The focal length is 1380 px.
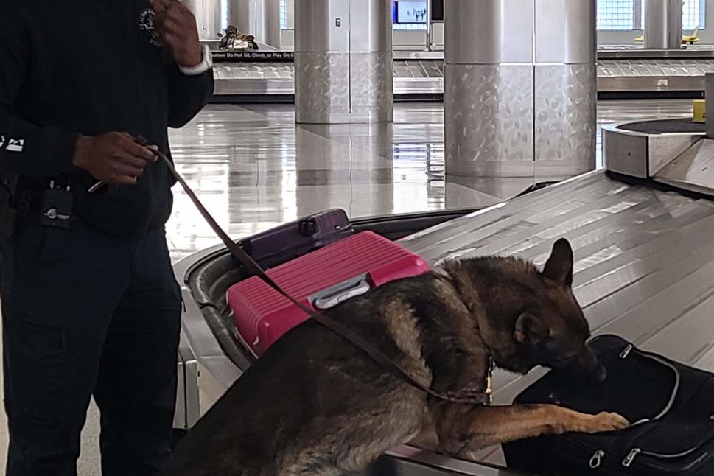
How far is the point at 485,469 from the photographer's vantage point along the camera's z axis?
3.11m

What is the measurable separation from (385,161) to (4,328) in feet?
44.1

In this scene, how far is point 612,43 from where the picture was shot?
59.9m

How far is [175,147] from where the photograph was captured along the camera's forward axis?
1863 cm

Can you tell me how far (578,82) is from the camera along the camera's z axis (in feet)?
53.3

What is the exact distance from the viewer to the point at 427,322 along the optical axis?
295cm

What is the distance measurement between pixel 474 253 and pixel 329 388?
2.76 meters

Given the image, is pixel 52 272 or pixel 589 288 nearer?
pixel 52 272

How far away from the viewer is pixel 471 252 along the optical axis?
5536 mm

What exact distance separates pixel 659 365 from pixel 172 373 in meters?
1.17

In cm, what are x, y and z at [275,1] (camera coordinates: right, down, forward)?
(-261, -757, 4410)

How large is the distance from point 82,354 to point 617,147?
3.74 meters

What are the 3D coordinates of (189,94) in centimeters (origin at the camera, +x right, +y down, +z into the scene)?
(-40, -34, 332)

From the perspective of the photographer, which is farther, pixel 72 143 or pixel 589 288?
pixel 589 288

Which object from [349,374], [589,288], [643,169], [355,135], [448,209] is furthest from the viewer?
[355,135]

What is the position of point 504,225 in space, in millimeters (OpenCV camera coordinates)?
(641, -53, 6000)

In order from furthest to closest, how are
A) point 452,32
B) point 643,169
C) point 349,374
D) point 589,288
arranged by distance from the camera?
point 452,32 > point 643,169 > point 589,288 > point 349,374

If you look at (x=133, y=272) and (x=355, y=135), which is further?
(x=355, y=135)

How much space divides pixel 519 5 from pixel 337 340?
13344 mm

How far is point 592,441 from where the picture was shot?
9.74ft

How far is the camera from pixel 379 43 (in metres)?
23.8

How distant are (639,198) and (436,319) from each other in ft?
10.2

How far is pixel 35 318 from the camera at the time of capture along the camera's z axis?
10.1 feet
